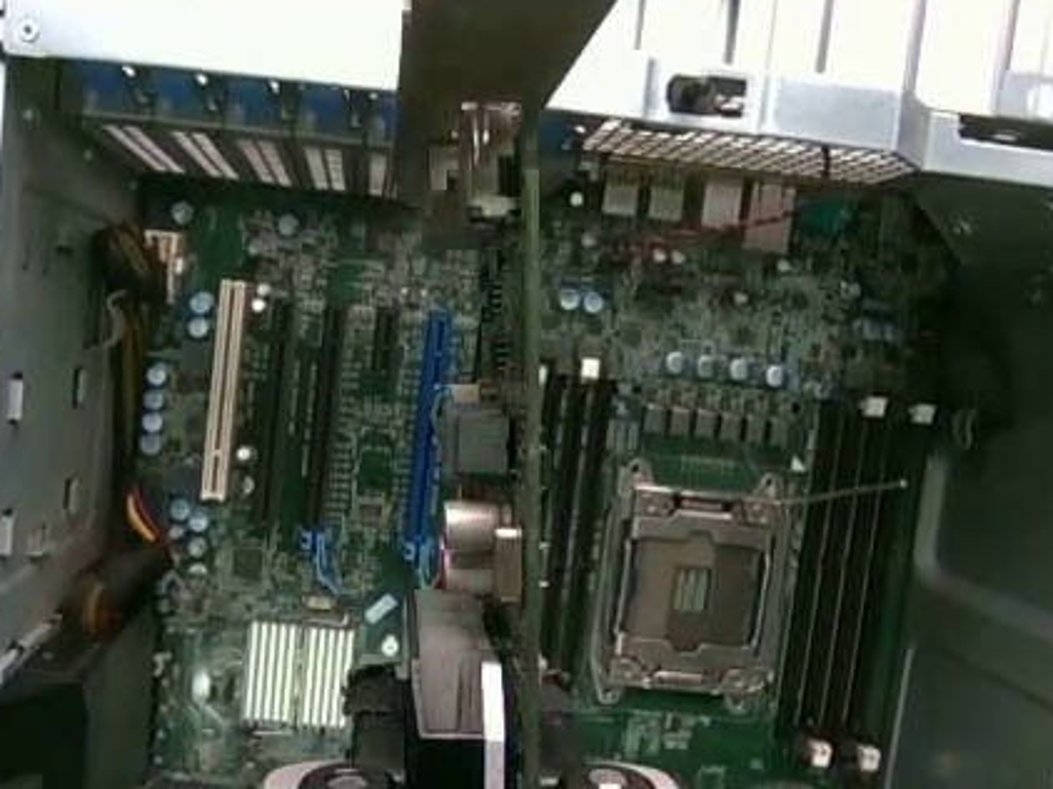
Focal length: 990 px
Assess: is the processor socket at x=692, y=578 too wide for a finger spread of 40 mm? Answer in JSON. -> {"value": true}
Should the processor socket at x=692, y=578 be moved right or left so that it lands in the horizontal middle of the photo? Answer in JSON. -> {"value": "left"}
